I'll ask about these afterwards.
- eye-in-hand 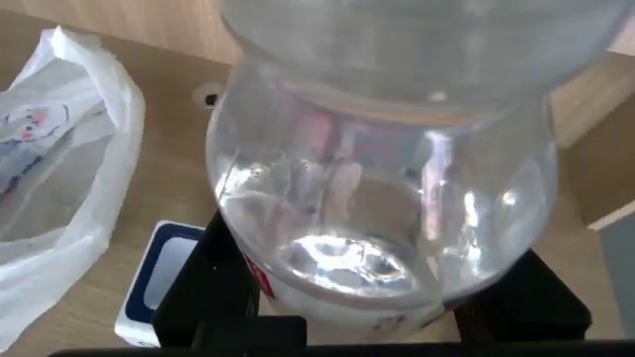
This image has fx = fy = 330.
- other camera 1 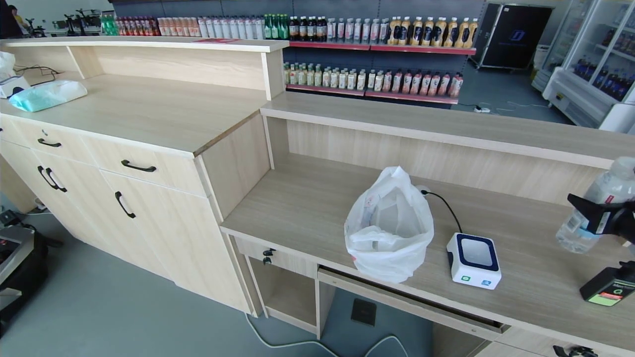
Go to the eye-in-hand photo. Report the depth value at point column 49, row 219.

376 mm.

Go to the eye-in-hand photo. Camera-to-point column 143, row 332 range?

259 mm.

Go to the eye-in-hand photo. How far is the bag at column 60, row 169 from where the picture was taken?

414 mm.

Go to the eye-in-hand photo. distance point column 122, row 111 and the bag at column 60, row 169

149 mm.

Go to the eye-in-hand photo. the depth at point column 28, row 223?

370 mm.

